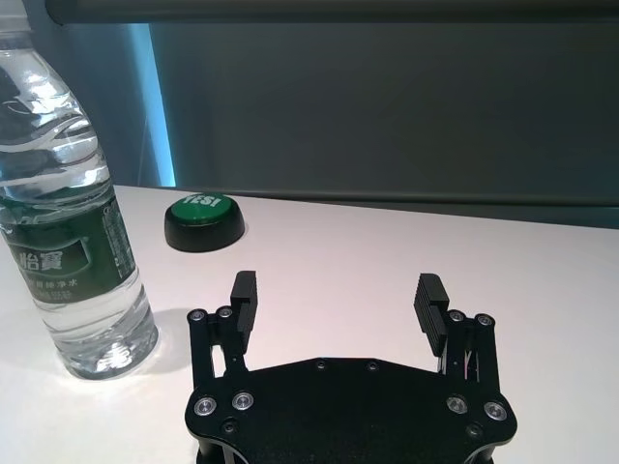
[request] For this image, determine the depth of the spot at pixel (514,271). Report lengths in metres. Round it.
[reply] I'd say 0.36 metres.
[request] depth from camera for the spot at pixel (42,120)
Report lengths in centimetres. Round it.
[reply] 19 centimetres.
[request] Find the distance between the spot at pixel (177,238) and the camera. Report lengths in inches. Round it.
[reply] Approximately 15 inches.
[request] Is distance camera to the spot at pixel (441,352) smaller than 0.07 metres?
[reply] no
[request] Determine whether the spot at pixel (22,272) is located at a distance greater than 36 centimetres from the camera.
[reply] no
